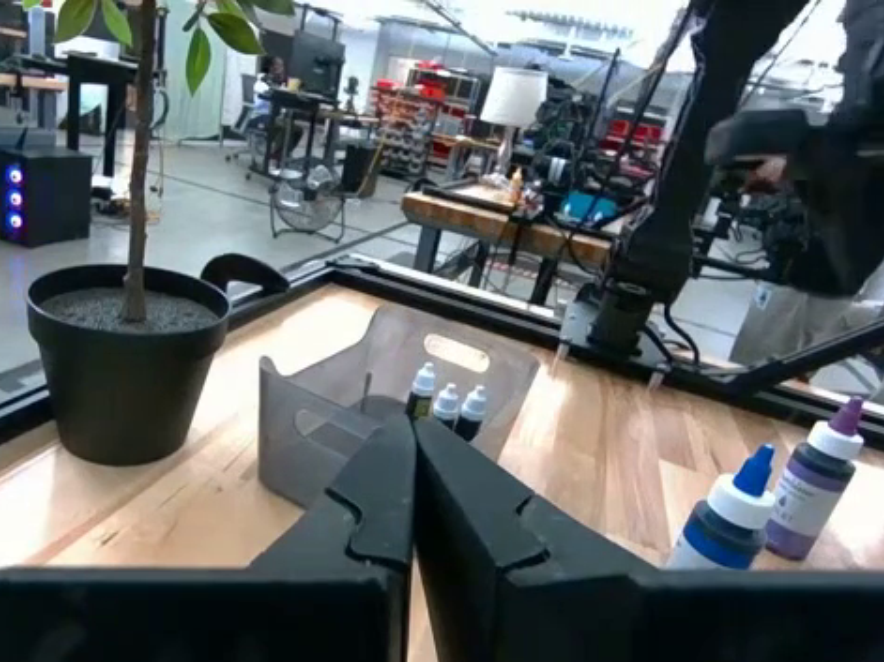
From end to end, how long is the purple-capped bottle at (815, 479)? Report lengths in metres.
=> 0.123
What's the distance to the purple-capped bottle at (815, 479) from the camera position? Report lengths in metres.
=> 0.407
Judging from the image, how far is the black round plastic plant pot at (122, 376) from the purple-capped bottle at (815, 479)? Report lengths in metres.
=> 0.453
